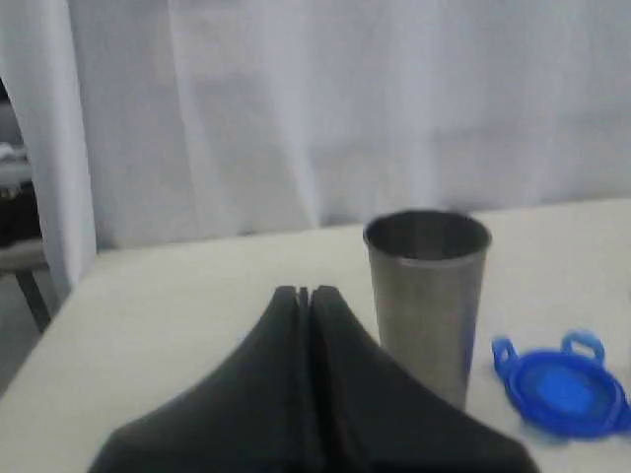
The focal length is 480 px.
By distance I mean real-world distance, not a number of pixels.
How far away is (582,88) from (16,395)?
752 mm

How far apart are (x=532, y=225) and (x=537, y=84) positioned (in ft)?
0.62

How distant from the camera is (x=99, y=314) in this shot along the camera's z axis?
55.0 cm

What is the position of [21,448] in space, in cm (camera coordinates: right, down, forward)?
(-22.8, 18.3, 38.1)

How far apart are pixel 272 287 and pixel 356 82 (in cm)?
28.8

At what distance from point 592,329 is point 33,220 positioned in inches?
34.54

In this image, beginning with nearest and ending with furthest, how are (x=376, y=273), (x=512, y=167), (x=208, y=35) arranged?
(x=376, y=273), (x=208, y=35), (x=512, y=167)

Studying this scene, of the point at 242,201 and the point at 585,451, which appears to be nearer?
the point at 585,451

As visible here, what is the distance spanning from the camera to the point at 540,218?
2.218 ft

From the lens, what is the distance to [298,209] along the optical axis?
2.296 feet

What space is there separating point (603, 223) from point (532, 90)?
20.0 centimetres

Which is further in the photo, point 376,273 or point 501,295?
point 501,295

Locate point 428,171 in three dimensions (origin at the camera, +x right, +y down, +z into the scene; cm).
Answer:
(16.5, -6.1, 69.6)

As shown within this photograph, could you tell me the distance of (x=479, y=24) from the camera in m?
0.62

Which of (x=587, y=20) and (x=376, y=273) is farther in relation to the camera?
(x=587, y=20)

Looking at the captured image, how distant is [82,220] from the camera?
0.64 meters

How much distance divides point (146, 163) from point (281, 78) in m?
0.21

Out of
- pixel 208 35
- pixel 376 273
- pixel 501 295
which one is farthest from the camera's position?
pixel 208 35

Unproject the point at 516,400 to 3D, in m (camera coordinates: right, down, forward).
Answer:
(0.157, 0.144, 0.380)

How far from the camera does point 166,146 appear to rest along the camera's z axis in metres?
0.65

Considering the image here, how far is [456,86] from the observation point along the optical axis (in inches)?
25.70

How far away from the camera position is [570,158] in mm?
707

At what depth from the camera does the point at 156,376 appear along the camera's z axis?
444mm
